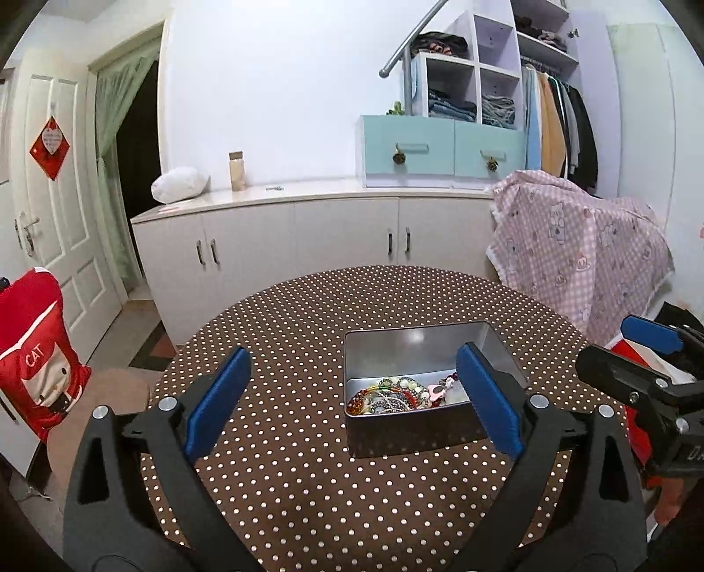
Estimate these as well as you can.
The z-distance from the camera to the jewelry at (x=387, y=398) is twenty-three centimetres.
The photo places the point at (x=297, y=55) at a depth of one hundred five centimetres.
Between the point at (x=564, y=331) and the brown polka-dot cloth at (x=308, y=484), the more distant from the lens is the point at (x=564, y=331).
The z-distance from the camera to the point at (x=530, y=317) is thirty-four centimetres.
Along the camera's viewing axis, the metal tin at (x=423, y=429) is seventeen centimetres out.
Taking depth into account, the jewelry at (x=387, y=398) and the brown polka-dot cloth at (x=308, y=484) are eleven centimetres apart.
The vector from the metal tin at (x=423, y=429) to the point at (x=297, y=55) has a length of one hundred fifty-five centimetres.
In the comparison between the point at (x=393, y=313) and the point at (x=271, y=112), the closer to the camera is the point at (x=393, y=313).
